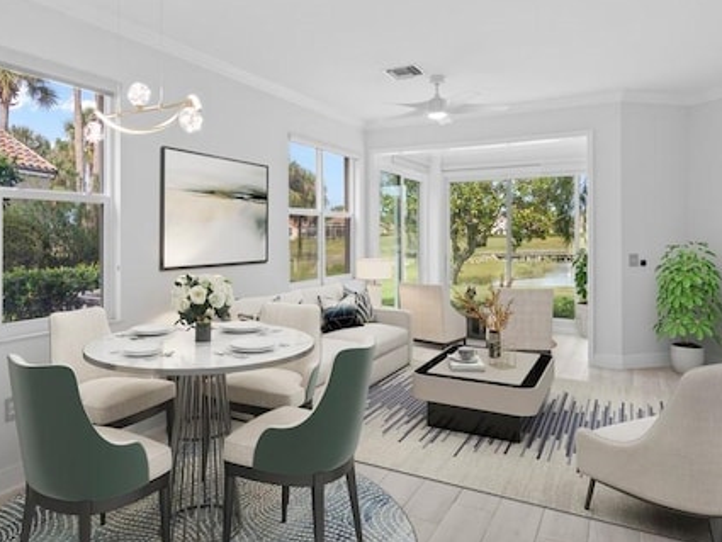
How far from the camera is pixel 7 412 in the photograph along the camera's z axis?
302cm

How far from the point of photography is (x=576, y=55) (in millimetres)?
4606

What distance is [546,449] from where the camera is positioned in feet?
12.9

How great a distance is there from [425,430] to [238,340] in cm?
185

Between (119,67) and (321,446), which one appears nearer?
(321,446)

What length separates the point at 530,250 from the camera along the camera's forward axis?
855 centimetres

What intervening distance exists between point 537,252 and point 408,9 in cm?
560

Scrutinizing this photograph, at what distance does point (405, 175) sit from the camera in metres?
8.34

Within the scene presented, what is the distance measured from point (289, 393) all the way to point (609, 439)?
1.66m

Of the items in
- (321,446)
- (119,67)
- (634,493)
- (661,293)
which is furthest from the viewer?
(661,293)

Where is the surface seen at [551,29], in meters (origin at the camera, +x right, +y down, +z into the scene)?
(1.29, -1.66, 4.00)

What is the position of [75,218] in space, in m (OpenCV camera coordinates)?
(-1.76, -0.32, 3.39)

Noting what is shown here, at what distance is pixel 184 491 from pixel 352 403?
1338mm

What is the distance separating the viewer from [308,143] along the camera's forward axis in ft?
19.0

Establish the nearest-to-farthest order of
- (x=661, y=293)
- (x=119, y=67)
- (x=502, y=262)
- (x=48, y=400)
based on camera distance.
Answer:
1. (x=48, y=400)
2. (x=119, y=67)
3. (x=661, y=293)
4. (x=502, y=262)

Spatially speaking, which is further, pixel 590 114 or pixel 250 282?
pixel 590 114

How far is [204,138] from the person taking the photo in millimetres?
4355

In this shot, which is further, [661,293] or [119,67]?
[661,293]

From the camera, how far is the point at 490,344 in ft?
14.9

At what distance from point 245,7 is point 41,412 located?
8.47 ft

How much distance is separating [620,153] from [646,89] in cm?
65

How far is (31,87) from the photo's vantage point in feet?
10.1

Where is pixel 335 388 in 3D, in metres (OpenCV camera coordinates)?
(-0.10, 0.45, 2.28)
